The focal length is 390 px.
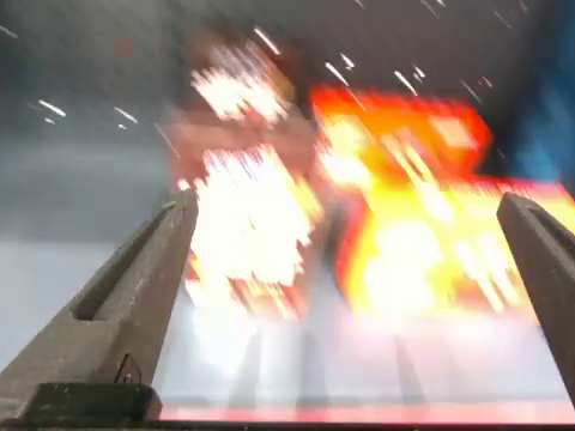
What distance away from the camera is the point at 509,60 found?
0.38m

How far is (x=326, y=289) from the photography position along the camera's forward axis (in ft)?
1.09

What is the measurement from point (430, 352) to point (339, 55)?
0.29 metres

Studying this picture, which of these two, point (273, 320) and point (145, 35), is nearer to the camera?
point (273, 320)

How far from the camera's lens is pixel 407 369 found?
0.28 m

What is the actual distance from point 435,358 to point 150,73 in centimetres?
38.5

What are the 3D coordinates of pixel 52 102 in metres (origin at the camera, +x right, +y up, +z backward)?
(-0.253, 0.123, -0.445)

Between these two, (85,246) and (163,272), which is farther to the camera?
(85,246)

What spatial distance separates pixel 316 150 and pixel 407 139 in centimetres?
21.8

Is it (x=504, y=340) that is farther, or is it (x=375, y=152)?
(x=375, y=152)

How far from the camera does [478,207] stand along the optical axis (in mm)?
271

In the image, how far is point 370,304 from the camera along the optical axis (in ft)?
1.06

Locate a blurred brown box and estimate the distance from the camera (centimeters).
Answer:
(246,228), 25.4 centimeters

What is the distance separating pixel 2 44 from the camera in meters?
0.41

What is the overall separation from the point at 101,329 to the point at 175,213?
42mm

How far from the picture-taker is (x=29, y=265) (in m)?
0.33

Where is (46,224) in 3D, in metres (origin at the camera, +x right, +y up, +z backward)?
(-0.213, -0.008, -0.367)

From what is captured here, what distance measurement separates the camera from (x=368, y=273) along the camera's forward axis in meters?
0.30
